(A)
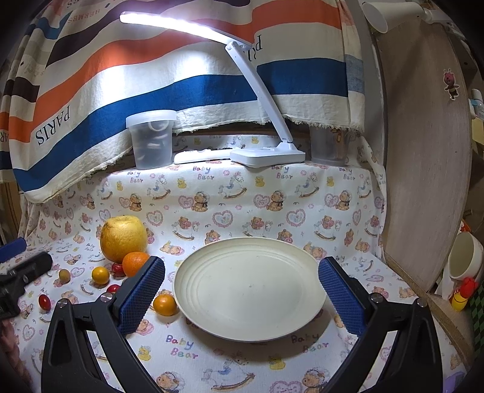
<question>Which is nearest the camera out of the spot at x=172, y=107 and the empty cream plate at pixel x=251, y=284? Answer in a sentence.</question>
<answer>Of the two, the spot at x=172, y=107 and the empty cream plate at pixel x=251, y=284, the one nearest the camera is the empty cream plate at pixel x=251, y=284.</answer>
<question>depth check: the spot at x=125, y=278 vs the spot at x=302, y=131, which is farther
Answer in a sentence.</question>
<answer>Given the spot at x=125, y=278 and the spot at x=302, y=131, the farther one from the lens is the spot at x=302, y=131.</answer>
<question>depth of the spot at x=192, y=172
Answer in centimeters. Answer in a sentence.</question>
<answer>In camera coordinates, the spot at x=192, y=172 has a depth of 30.3 cm.</answer>
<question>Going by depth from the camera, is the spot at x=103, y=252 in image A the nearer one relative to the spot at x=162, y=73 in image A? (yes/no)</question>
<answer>yes</answer>
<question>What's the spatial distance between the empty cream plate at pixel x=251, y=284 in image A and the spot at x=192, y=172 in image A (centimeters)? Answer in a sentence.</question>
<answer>The empty cream plate at pixel x=251, y=284 in image A and the spot at x=192, y=172 in image A are 20.1 cm apart.</answer>
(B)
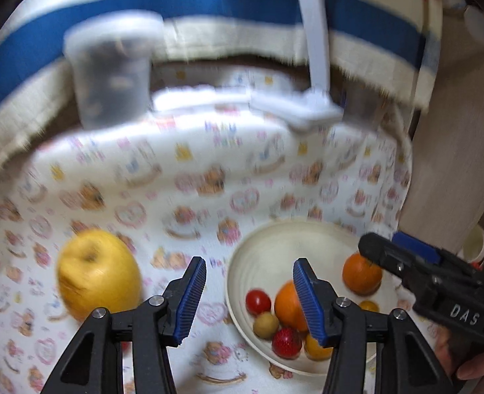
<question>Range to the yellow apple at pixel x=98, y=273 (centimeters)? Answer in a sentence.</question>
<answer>Looking through the camera, the yellow apple at pixel x=98, y=273 is about 11.9 cm away.</answer>
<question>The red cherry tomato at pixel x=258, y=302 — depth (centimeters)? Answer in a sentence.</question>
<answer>The red cherry tomato at pixel x=258, y=302 appears at a camera distance of 16.6 cm.</answer>
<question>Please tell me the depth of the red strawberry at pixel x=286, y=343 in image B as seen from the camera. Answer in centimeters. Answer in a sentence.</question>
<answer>The depth of the red strawberry at pixel x=286, y=343 in image B is 12.9 cm.</answer>
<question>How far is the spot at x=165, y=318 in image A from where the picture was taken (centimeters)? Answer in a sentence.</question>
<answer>The camera sees the spot at x=165, y=318 in image A at a depth of 17.5 cm.</answer>
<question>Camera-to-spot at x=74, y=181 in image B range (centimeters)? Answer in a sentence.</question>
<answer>Judging by eye, the spot at x=74, y=181 in image B is 14.9 cm from the camera.</answer>
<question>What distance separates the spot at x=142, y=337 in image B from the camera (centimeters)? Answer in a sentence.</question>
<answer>From the lens, the spot at x=142, y=337 in image B is about 5.2 cm away.</answer>
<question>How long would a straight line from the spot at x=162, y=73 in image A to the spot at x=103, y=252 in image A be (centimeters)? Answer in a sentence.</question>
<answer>The Euclidean distance from the spot at x=162, y=73 in image A to the spot at x=103, y=252 in image A measures 36.8 cm.</answer>
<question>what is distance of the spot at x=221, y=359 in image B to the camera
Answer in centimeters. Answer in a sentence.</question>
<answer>Along the camera's viewing axis, the spot at x=221, y=359 in image B is 13.5 cm out.</answer>
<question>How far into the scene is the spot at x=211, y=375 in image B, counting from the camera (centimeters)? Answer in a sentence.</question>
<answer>The distance between the lens and the spot at x=211, y=375 in image B is 12.1 cm.</answer>
